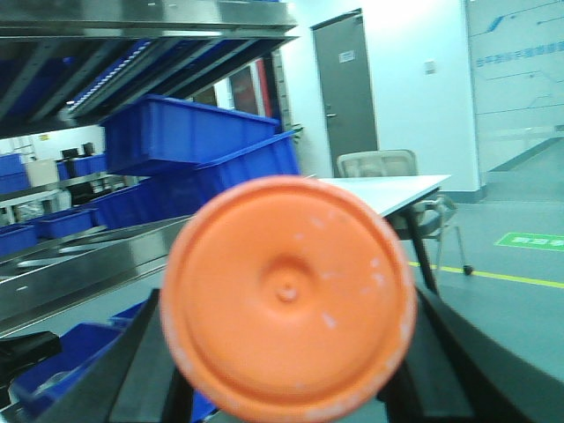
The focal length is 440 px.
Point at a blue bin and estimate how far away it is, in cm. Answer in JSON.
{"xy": [157, 134], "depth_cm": 109.0}
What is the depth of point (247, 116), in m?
1.23
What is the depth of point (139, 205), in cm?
140.1
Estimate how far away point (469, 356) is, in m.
0.08
